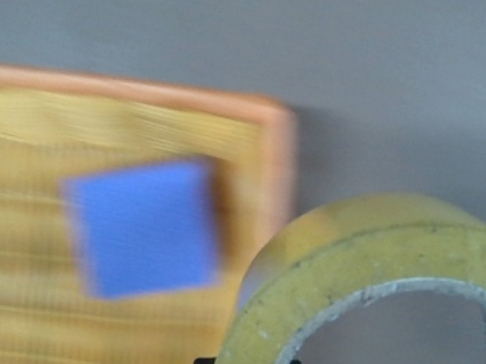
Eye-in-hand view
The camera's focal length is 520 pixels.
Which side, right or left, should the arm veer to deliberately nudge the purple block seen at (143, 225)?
Left.

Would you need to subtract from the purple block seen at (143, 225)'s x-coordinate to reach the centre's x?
No.

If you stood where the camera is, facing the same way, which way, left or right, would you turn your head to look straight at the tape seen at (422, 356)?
Right.

